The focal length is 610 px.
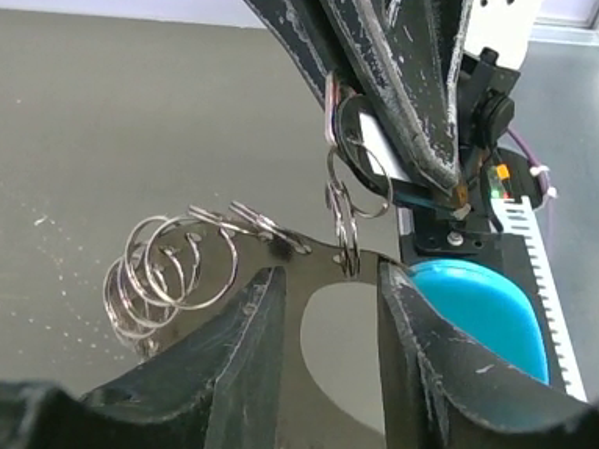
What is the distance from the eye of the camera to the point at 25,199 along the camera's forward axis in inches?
21.59

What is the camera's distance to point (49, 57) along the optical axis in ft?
2.251

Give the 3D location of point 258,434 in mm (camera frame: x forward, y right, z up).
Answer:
(100, -6, -34)

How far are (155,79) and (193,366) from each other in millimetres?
627

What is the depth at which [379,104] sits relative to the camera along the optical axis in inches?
4.98

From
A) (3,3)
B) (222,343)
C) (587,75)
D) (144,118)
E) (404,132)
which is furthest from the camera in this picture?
(3,3)

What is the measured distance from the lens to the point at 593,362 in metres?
0.466

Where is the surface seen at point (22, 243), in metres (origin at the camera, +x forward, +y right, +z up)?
(0.517, -0.230, -0.015)

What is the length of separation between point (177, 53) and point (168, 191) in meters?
0.219

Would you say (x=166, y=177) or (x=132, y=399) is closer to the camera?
(x=132, y=399)

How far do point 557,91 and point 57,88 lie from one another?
0.558m

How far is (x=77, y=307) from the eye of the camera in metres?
0.480

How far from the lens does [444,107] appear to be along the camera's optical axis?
0.138 metres

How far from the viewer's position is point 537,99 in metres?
0.679

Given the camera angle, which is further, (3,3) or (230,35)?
(3,3)

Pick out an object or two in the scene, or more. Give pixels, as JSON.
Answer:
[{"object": "keyring", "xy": [172, 272]}]

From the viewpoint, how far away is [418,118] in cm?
12.6

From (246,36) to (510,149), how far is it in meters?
0.339
